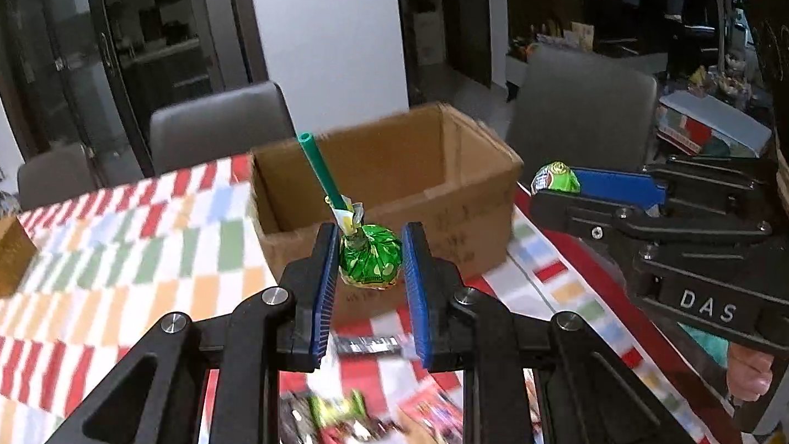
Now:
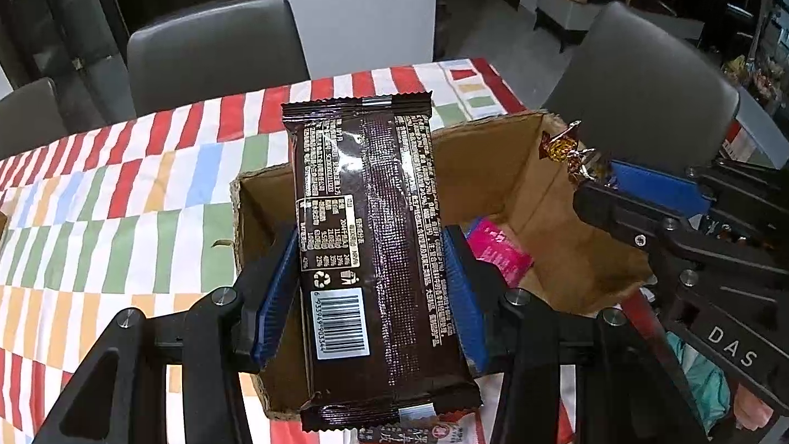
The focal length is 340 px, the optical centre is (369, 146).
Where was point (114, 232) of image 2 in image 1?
[144, 247]
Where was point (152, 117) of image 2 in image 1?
[174, 174]
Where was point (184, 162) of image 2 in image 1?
[204, 199]
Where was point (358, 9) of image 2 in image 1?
[340, 100]
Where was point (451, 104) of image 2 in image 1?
hidden
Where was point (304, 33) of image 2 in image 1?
[295, 126]
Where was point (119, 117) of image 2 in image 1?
hidden
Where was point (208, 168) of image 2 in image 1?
[224, 201]
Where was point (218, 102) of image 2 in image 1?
[229, 160]
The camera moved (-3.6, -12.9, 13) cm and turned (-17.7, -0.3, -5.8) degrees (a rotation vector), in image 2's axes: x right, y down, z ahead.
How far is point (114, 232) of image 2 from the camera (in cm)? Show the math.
Match in image 1: (144, 247)
Lens distortion: too large to triangulate
Depth by eye ≈ 34.1 cm
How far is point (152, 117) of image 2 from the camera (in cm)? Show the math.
Match in image 1: (174, 174)
Lens distortion: too large to triangulate
Depth by eye ≈ 49.9 cm
